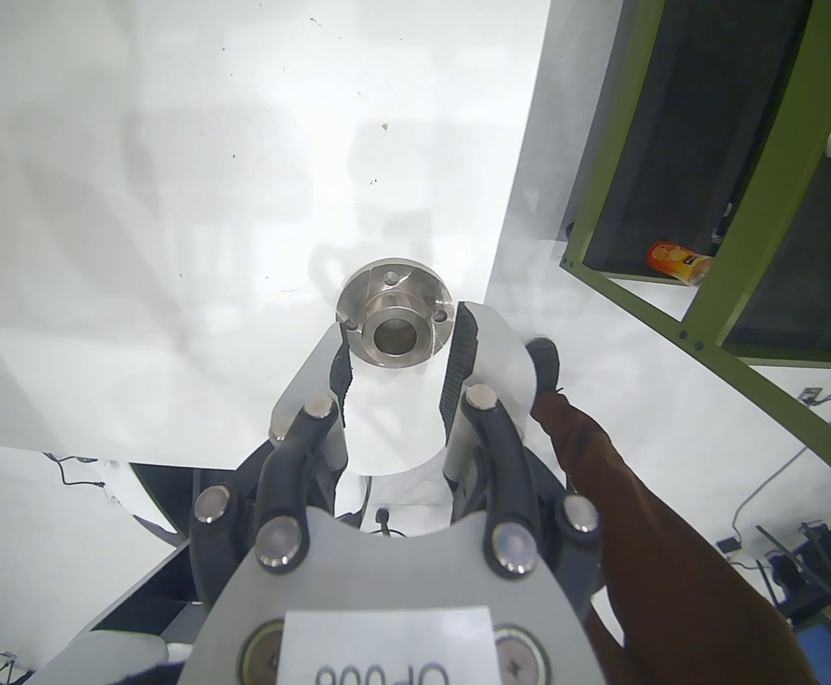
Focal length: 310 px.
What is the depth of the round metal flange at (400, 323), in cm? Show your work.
Actual size ≈ 4.9 cm
Edges: (372, 263), (419, 363)
Size in the image = √((419 - 372)² + (363 - 263)²) = 110 px
Distance = focal length · actual size / size in the image = 310 · 4.9 / 110 = 13.8 cm
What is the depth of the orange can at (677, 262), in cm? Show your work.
Actual size ≈ 6.4 cm
Edges: (672, 277), (683, 246)
Size in the image = √((683 - 672)² + (277 - 246)²) = 33 px
Distance = focal length · actual size / size in the image = 310 · 6.4 / 33 = 60.1 cm
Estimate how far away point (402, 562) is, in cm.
5.5
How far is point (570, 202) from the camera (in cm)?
69.9
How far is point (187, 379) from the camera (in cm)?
17.2
